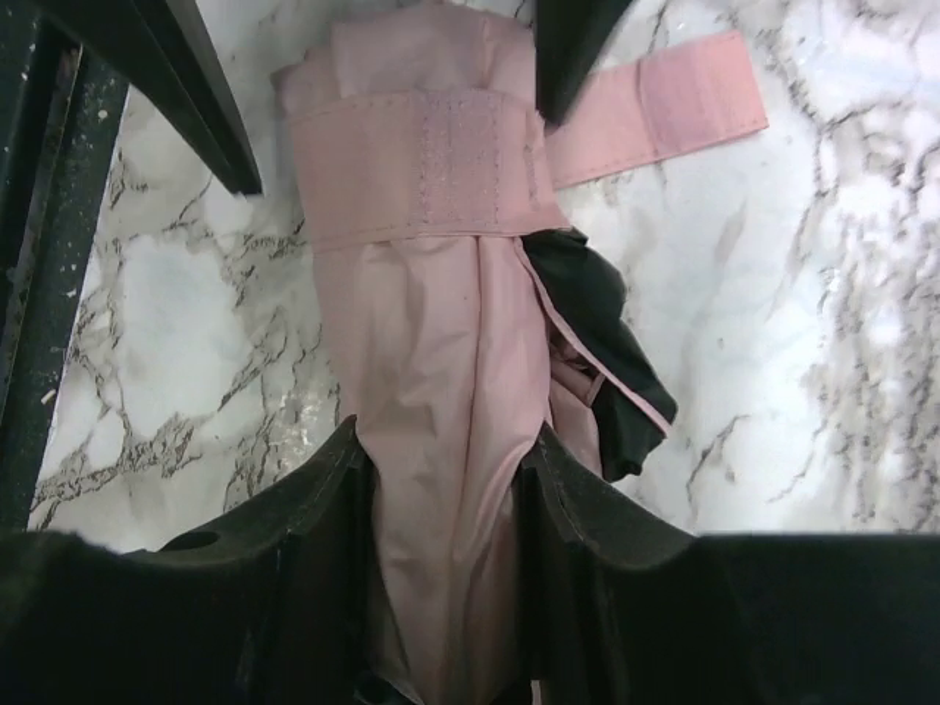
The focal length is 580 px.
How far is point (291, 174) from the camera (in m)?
0.168
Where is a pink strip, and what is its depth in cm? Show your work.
Position in the image: (686, 99)
Edge pixels: (634, 63), (662, 159)
Size in pixels = sqrt((662 - 634)^2 + (159 - 63)^2) = 100 px
Real size: about 3.0 cm
Depth = focal length * real size / size in pixels = 580 * 3.0 / 100 = 17.4 cm
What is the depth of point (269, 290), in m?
0.168
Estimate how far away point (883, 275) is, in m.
0.171
